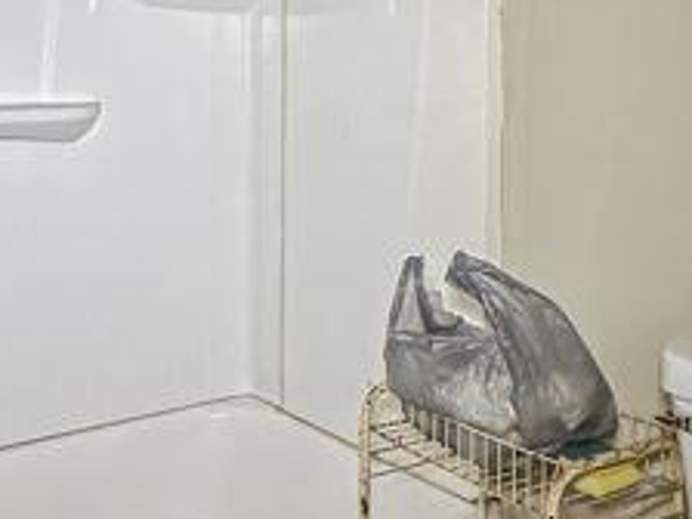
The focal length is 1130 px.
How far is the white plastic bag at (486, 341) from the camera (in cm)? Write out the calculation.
Edge pixels: (384, 333), (618, 412)
Real size ≈ 32.8 cm
Size in the image = sqrt((618 - 384)^2 + (412 - 333)^2) = 247 px
Distance from the camera = focal length * real size / size in the image = 1130 * 32.8 / 247 = 150.1 cm
